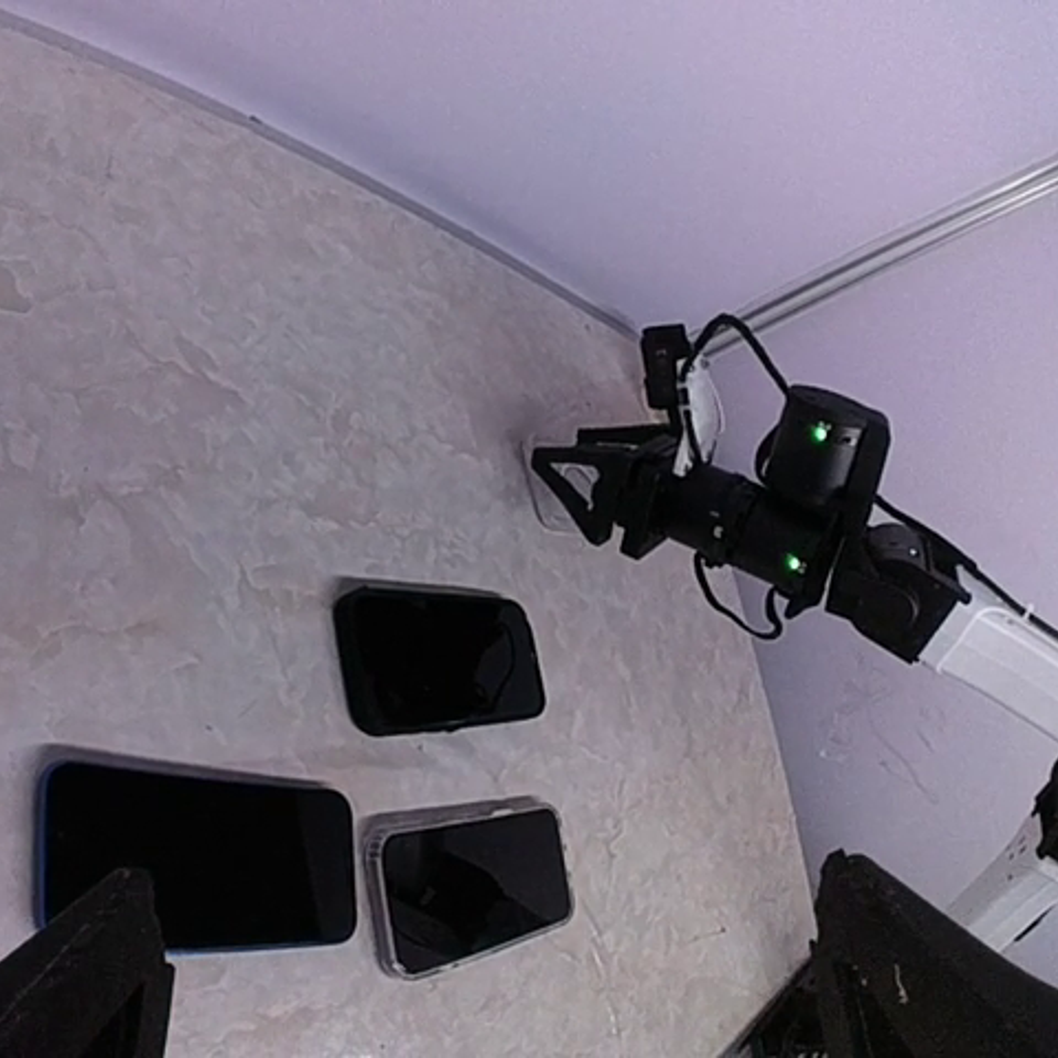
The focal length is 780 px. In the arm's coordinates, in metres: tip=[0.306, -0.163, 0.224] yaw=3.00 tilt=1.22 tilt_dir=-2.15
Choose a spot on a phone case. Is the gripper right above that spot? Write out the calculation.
Phone case: pixel (380, 827)
Where the gripper would land: (17, 907)
Error right in the picture ≈ 0.169 m
Error up in the picture ≈ 0.062 m
Picture right, in the arm's axes = (cos(yaw), sin(yaw)) = (cos(3.00), sin(3.00)) = (-0.990, 0.141)
Picture up, in the arm's axes = (-sin(yaw), cos(yaw)) = (-0.141, -0.990)
Move = error right * picture right + error up * picture up = 0.169 * (-0.990, 0.141) + 0.062 * (-0.141, -0.990) = (-0.176, -0.038) m
Goal = tip + move = (0.306, -0.163) + (-0.176, -0.038) = (0.130, -0.201) m
Distance to move = sqrt((-0.176)^2 + (-0.038)^2) = 0.180 m
Lined up (within 0.02 m)? 0.180 >= 0.02, so no
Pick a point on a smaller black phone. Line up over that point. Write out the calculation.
Smaller black phone: pixel (468, 880)
Where the gripper would land: (17, 907)
Error right in the picture ≈ 0.223 m
Error up in the picture ≈ 0.040 m
Picture right, in the arm's axes = (cos(yaw), sin(yaw)) = (cos(3.00), sin(3.00)) = (-0.990, 0.141)
Picture up, in the arm's axes = (-sin(yaw), cos(yaw)) = (-0.141, -0.990)
Move = error right * picture right + error up * picture up = 0.223 * (-0.990, 0.141) + 0.040 * (-0.141, -0.990) = (-0.226, -0.008) m
Goal = tip + move = (0.306, -0.163) + (-0.226, -0.008) = (0.080, -0.171) m
Distance to move = sqrt((-0.226)^2 + (-0.008)^2) = 0.226 m
Lined up before the move (within 0.02 m)? 0.226 >= 0.02, so no
